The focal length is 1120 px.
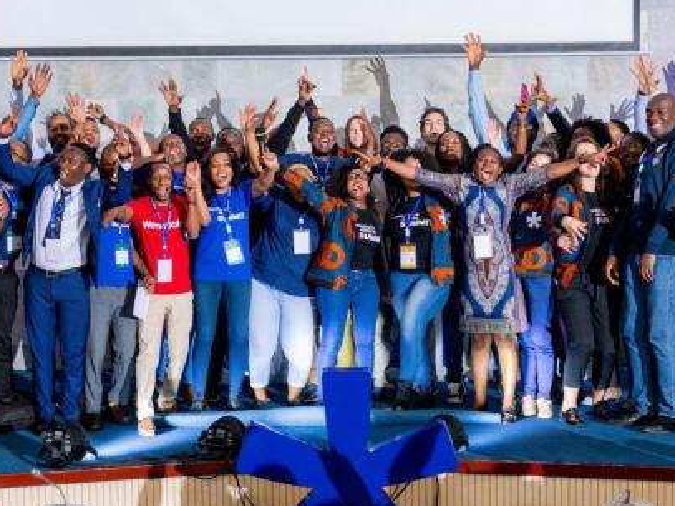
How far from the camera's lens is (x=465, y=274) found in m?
5.33

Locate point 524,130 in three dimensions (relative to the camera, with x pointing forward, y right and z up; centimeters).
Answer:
(596, 99, 65)

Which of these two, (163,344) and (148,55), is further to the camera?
(148,55)

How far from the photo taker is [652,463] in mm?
4536

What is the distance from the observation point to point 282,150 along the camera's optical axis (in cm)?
631

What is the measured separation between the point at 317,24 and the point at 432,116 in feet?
4.57

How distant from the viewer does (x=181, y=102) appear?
22.2 feet

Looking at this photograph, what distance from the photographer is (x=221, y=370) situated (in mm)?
5839

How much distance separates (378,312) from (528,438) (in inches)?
48.8

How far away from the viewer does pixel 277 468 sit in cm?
379

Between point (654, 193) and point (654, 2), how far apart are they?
239 centimetres

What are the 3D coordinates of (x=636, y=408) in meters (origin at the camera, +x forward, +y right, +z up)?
(5.36, 1.42, -0.74)

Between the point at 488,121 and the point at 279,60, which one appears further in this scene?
the point at 279,60

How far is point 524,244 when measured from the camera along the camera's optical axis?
210 inches

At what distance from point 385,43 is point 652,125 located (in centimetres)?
225

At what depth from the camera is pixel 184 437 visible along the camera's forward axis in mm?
4997

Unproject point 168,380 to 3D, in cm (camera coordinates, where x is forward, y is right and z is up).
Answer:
(545, -83, -62)

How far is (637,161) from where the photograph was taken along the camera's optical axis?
18.3ft

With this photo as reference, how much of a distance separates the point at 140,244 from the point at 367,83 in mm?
2318

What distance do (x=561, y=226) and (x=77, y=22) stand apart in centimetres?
340
